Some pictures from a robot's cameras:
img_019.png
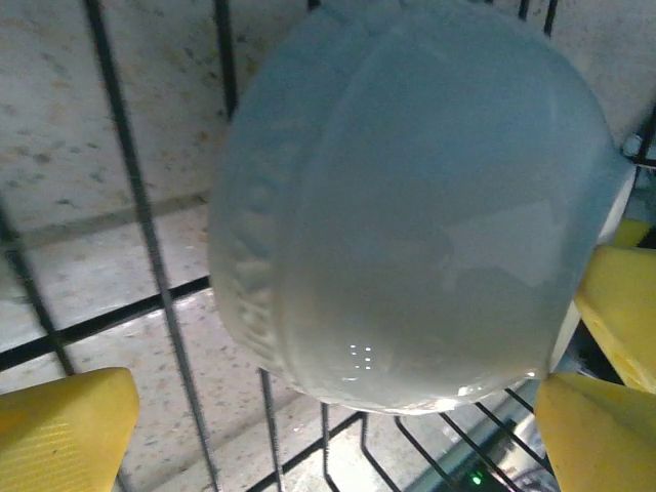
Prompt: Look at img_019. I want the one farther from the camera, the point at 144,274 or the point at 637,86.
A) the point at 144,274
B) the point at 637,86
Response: B

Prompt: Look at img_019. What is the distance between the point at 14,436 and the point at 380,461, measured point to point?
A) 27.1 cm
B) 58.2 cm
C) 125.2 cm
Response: A

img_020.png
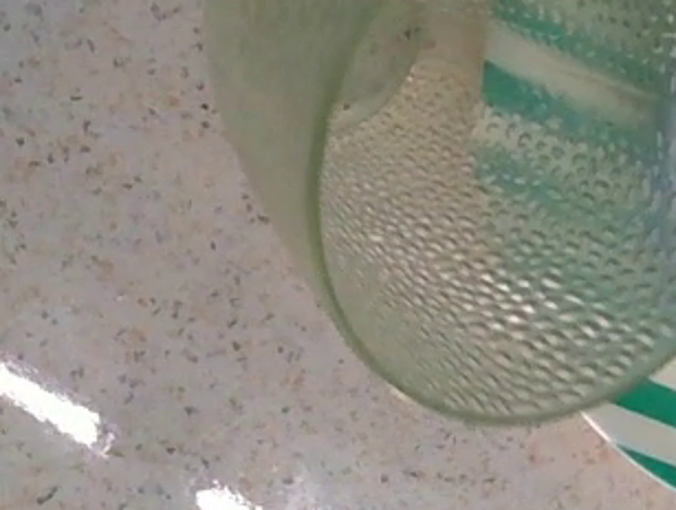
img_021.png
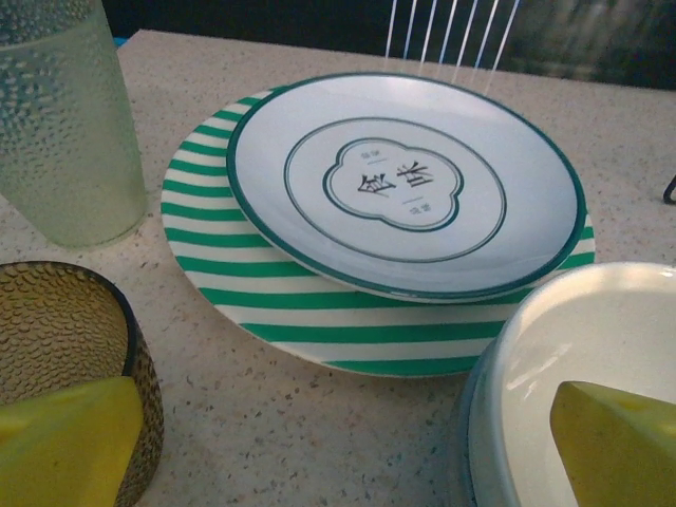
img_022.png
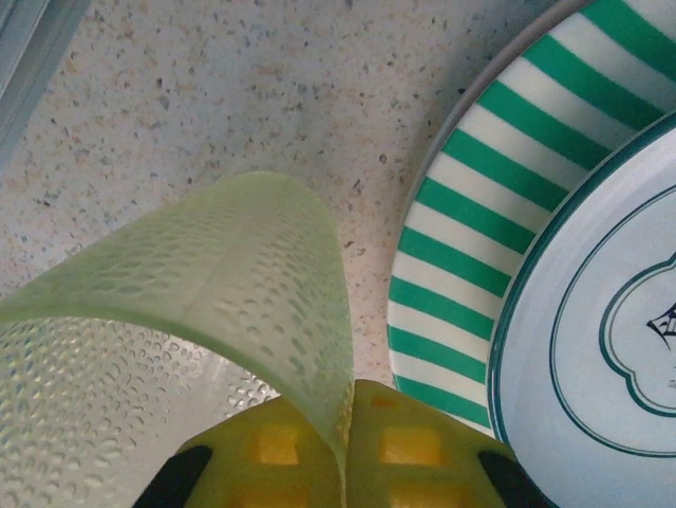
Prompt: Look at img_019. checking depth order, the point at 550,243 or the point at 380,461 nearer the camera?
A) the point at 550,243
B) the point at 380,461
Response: A

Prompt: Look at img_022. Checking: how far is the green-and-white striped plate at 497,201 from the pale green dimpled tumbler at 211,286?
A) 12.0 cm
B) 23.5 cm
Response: A

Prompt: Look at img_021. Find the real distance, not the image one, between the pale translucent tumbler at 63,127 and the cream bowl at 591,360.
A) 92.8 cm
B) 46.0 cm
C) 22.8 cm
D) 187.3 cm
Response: C

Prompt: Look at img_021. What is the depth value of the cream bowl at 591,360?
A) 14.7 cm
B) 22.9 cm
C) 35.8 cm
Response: A

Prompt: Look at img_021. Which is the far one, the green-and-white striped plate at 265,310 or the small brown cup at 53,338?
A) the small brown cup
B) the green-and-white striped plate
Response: B

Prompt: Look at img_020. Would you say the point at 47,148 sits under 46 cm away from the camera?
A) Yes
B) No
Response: A

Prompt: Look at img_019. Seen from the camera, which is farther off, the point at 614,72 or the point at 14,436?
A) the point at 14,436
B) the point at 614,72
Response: B

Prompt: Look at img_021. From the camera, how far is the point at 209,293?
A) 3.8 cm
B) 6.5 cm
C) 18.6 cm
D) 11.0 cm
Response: C

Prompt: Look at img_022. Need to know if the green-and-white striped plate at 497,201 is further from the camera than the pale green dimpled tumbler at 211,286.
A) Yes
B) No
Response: A

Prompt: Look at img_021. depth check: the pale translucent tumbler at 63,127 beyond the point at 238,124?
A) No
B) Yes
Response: A

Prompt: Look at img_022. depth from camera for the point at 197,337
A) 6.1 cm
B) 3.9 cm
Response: A

